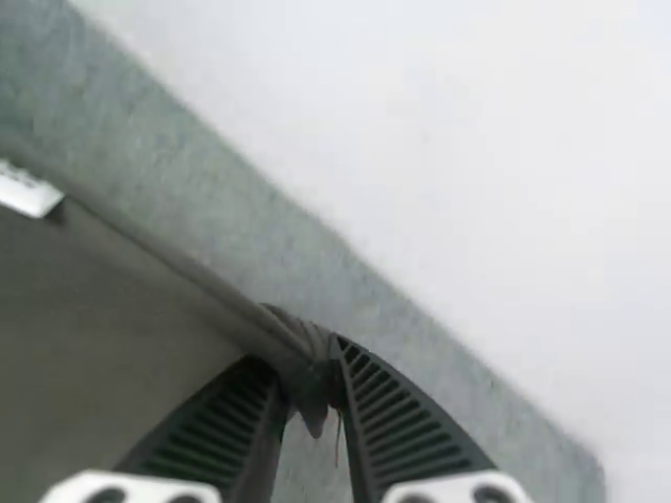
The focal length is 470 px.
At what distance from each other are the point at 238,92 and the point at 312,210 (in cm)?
10.4

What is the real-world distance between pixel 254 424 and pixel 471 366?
36.2 cm

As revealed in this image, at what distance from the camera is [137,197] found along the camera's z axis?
291mm

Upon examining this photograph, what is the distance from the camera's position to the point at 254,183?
1.142 feet

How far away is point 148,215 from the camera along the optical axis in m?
0.291

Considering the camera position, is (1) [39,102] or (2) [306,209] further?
(2) [306,209]

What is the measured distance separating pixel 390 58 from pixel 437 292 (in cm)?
19.8

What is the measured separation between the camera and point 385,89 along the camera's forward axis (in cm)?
29.0

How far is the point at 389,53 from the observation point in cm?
27.5

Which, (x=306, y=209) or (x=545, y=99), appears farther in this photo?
(x=306, y=209)

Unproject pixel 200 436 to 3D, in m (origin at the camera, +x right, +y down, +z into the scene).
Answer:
(-0.027, 0.034, 0.087)

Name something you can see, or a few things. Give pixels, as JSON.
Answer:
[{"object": "fabric", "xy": [116, 313]}, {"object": "small white label", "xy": [27, 191]}]

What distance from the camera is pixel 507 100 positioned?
0.863ft

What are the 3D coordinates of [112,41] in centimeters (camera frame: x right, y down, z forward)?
(-15.3, -13.8, 31.1)

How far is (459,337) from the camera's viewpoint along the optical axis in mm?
421

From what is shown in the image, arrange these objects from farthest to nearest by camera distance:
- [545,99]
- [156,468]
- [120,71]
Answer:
[120,71] > [545,99] > [156,468]

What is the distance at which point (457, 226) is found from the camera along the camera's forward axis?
346mm

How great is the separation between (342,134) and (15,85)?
0.194 metres
